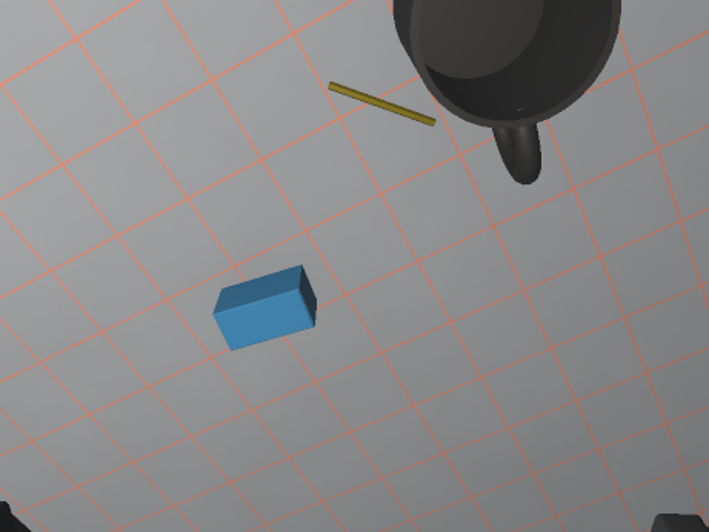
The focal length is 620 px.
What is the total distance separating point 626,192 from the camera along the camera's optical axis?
0.332m

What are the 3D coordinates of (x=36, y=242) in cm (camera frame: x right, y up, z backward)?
(-17.5, 1.3, -34.1)

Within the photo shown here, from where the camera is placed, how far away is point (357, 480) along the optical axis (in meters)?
0.427

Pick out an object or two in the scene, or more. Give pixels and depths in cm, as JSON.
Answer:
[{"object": "block", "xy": [266, 308], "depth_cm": 32.9}, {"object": "mug", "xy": [509, 22], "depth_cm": 28.7}]

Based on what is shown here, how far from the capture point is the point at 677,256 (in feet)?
1.150

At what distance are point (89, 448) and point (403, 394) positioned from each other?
0.208 metres

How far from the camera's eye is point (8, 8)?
0.285 metres

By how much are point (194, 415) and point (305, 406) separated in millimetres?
71

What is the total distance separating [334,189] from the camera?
0.329 m

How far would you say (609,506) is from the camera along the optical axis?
44.3cm

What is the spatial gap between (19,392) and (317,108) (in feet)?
0.850

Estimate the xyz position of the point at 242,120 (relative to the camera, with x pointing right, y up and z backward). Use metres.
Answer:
(-0.057, 0.073, -0.311)

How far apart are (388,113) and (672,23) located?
0.464 ft

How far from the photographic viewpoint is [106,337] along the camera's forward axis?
0.371 metres

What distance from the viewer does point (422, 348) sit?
14.86 inches
